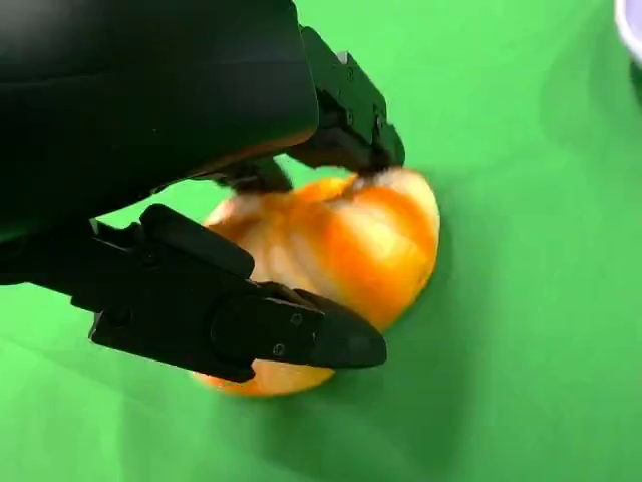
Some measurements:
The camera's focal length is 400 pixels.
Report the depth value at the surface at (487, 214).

Roughly 0.168 m.

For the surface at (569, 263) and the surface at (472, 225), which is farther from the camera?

The surface at (472, 225).

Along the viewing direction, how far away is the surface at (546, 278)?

Roughly 0.142 m.

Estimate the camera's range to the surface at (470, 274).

Roughly 0.155 m.

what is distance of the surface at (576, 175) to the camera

Roughly 0.159 m.

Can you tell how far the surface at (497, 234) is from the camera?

Roughly 0.160 m.

